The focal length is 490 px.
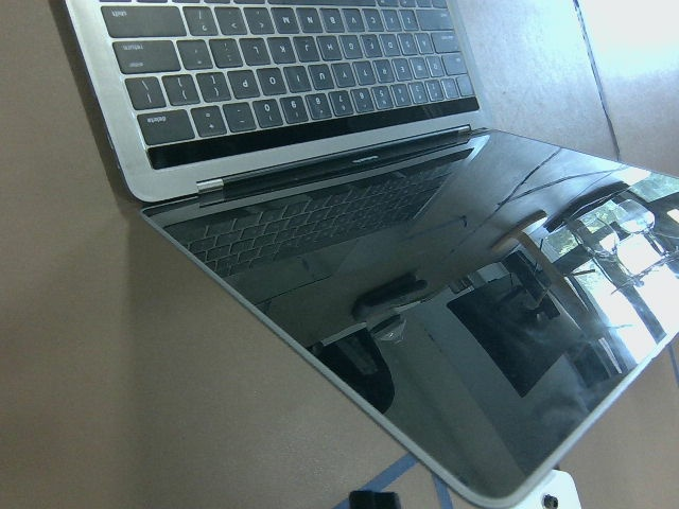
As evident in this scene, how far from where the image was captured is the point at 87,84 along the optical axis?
24.1cm

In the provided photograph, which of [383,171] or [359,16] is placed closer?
[383,171]

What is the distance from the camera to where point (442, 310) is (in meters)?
0.167

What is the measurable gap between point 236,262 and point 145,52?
133 mm

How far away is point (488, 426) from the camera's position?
0.121m

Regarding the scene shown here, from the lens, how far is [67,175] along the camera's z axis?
0.758 ft

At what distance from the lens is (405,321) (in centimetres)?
16.2

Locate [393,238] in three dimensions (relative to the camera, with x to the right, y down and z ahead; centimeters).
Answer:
(2.3, -0.9, 21.8)

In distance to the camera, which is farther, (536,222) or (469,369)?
(536,222)

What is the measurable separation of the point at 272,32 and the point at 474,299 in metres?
0.218

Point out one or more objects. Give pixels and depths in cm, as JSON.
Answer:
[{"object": "screen", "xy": [446, 319], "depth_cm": 16.2}]

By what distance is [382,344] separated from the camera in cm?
15.1

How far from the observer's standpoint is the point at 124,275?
0.240 metres

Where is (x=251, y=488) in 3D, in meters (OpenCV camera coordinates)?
(-0.047, 0.123, 0.263)

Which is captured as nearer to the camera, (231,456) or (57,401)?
(57,401)

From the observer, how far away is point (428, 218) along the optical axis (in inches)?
9.32

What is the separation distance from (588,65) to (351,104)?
373 mm

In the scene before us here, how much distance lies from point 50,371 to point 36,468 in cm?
4.0
